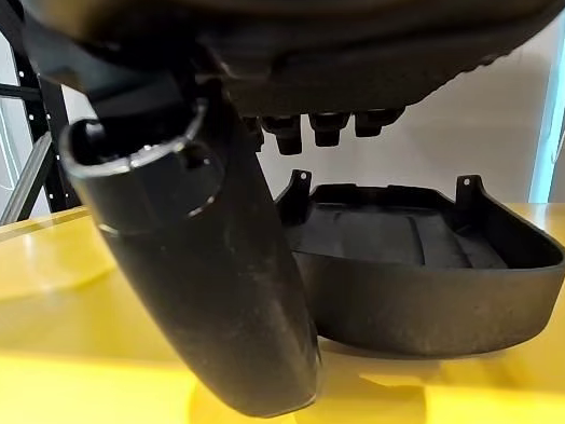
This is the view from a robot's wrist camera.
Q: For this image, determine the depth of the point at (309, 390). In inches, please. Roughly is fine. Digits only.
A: 3
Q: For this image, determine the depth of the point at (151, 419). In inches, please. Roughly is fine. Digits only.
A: 4
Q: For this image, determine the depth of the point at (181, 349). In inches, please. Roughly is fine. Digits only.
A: 3
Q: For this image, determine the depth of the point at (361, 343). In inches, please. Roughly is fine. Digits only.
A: 4
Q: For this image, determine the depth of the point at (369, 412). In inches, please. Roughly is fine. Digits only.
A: 4
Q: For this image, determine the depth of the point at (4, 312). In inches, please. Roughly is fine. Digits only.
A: 7
